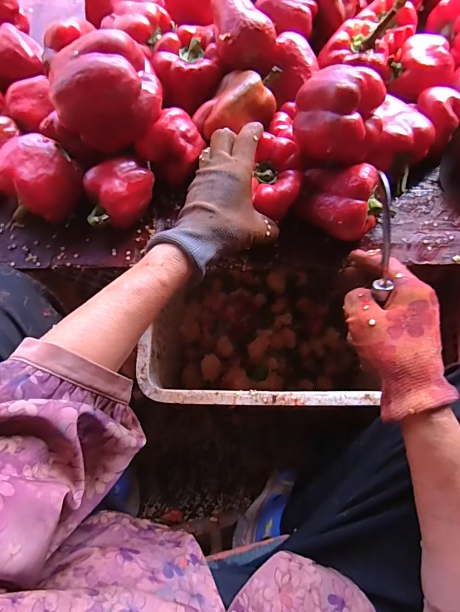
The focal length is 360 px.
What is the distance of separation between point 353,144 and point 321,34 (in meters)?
0.24

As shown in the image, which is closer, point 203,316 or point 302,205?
point 302,205

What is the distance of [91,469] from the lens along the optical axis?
0.28m

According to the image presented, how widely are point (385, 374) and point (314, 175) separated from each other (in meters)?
0.24

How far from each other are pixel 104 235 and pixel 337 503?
38.2 centimetres

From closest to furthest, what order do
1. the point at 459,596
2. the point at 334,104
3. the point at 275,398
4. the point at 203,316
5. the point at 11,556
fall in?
the point at 11,556 < the point at 459,596 < the point at 334,104 < the point at 275,398 < the point at 203,316

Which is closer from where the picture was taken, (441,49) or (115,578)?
(115,578)

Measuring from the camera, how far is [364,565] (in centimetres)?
32.1

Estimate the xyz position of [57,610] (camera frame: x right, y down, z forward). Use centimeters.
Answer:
(-8.6, 15.1, 18.0)

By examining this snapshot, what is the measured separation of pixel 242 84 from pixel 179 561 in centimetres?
45.7

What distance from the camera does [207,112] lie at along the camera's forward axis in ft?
1.35

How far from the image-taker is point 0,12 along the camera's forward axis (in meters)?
0.47

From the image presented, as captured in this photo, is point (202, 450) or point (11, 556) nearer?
point (11, 556)

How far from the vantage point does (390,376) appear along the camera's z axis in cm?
27.5

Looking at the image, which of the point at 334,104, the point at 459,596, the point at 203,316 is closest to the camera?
the point at 459,596

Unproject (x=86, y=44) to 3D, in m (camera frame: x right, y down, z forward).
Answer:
(-0.132, -0.242, 0.335)

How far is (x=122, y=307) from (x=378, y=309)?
203 millimetres

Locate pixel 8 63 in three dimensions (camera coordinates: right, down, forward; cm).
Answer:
(-27.0, -29.6, 44.2)

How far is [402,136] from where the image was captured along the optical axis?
0.38 metres

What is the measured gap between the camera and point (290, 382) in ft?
2.03

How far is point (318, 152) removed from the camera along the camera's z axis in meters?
0.36

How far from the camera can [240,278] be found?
747 mm

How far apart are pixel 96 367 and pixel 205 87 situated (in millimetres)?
345
